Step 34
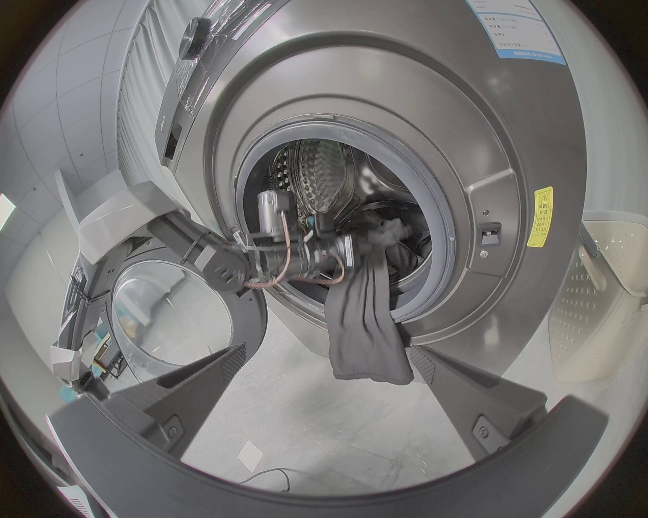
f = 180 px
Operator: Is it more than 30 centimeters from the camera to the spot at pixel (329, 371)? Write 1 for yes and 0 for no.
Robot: 1
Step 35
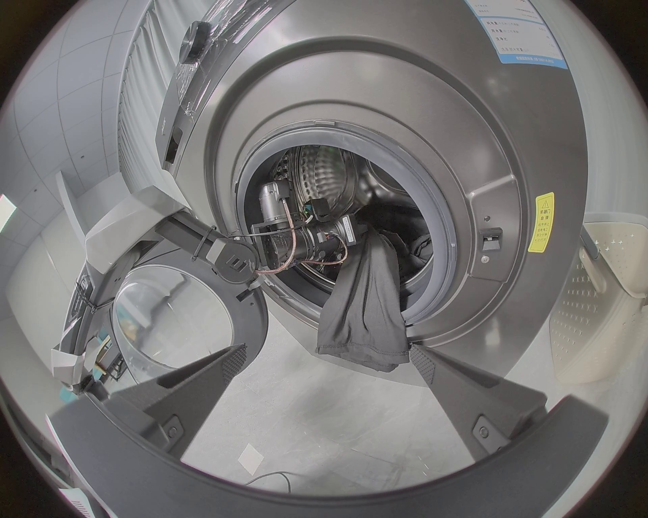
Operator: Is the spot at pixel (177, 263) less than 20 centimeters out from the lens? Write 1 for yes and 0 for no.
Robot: 0
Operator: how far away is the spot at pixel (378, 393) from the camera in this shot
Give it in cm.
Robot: Approximately 42.4 centimeters.
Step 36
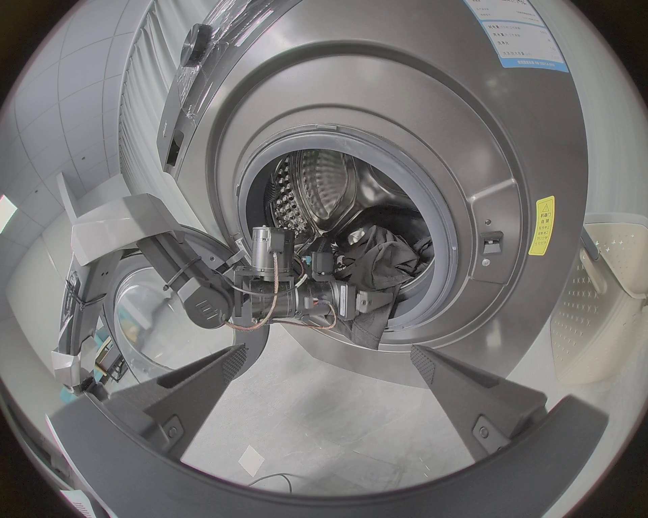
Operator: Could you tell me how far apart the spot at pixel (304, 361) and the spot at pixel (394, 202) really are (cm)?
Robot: Approximately 65.1 centimeters.
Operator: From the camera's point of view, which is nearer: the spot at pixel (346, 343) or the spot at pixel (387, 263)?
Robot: The spot at pixel (387, 263).
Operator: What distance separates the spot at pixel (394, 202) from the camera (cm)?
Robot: Approximately 41.0 centimeters.
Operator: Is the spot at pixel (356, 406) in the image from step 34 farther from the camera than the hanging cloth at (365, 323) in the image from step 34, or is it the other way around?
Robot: The spot at pixel (356, 406) in the image from step 34.
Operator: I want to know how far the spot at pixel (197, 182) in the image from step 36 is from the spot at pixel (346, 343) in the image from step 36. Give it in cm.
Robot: Approximately 44.9 centimeters.
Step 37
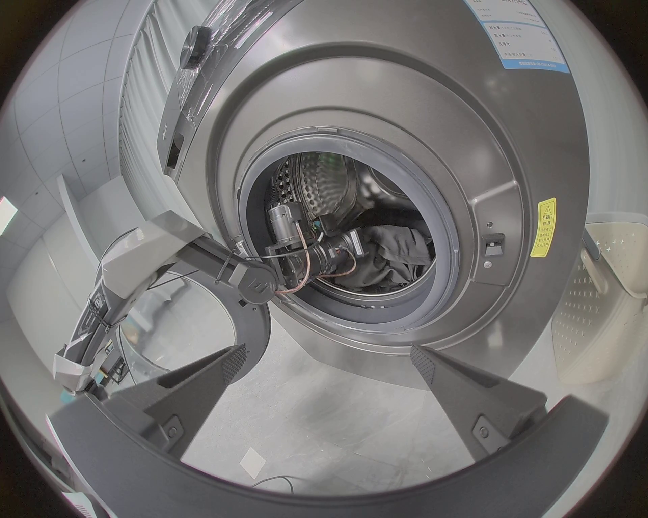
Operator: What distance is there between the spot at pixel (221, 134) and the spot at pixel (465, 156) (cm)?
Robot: Approximately 26.1 centimeters.
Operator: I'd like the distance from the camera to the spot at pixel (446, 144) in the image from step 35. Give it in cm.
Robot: Approximately 9.8 centimeters.
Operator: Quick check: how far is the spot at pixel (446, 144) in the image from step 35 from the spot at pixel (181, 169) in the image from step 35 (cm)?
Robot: Approximately 41.1 centimeters.
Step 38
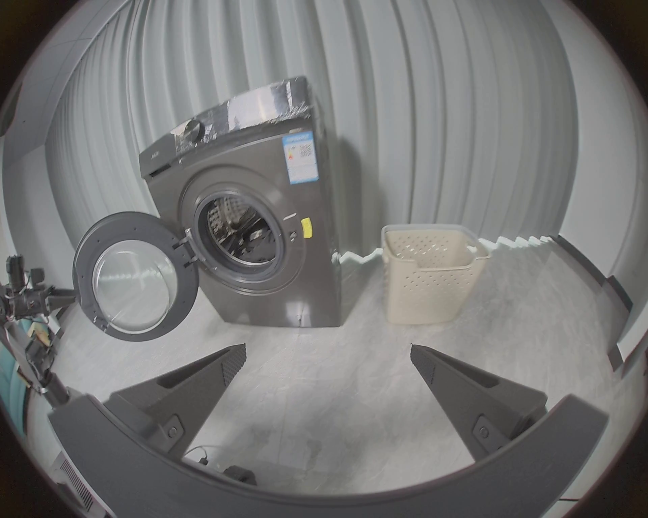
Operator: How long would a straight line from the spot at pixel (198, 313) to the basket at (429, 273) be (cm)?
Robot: Approximately 119.5 centimeters.
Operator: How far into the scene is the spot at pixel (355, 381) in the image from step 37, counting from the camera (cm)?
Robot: Approximately 49.6 centimeters.
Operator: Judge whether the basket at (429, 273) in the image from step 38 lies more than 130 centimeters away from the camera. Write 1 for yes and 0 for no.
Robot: 0
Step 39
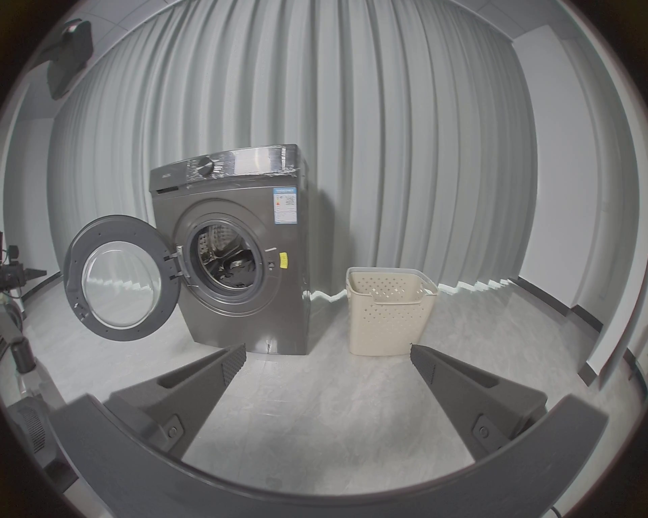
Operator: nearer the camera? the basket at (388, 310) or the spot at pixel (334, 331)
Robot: The basket at (388, 310).
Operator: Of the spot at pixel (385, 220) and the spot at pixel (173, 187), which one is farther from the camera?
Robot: The spot at pixel (385, 220).
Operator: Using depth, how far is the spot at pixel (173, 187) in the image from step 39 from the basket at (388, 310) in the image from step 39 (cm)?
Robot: Approximately 91.5 centimeters.
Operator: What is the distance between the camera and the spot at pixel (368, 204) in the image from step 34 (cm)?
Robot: Approximately 45.3 centimeters.
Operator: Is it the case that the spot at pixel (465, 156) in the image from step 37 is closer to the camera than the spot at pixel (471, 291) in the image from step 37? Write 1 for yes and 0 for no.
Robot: 1
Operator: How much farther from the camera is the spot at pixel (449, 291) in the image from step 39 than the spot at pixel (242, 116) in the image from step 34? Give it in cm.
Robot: 113.5 centimeters.
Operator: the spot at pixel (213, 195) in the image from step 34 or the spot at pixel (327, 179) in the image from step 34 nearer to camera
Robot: The spot at pixel (213, 195) in the image from step 34.
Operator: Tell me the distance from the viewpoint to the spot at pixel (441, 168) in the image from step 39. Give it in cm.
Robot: Approximately 95.3 centimeters.
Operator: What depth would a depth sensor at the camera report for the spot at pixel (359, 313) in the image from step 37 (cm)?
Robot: Approximately 33.0 centimeters.
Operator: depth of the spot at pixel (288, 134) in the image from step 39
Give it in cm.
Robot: Approximately 85.8 centimeters.
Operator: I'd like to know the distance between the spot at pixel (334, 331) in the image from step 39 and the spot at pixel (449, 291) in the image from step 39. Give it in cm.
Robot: Approximately 109.0 centimeters.
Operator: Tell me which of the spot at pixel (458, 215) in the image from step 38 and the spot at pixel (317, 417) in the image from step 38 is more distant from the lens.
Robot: The spot at pixel (458, 215) in the image from step 38.
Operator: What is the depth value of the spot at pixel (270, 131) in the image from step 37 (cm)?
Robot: Approximately 15.4 centimeters.
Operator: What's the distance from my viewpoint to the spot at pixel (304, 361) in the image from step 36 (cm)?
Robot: Approximately 63.8 centimeters.
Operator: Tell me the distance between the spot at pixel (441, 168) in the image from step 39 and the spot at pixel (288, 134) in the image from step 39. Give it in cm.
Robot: Approximately 99.4 centimeters.
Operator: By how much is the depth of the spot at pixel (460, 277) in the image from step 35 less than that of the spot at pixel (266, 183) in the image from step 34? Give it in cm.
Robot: 11.1 centimeters.
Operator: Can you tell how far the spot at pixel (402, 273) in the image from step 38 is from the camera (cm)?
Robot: Approximately 53.5 centimeters.
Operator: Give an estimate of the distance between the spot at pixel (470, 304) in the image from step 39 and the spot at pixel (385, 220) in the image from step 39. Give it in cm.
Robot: Approximately 95.9 centimeters.
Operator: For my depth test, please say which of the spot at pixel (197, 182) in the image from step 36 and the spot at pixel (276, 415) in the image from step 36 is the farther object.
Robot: The spot at pixel (276, 415) in the image from step 36.
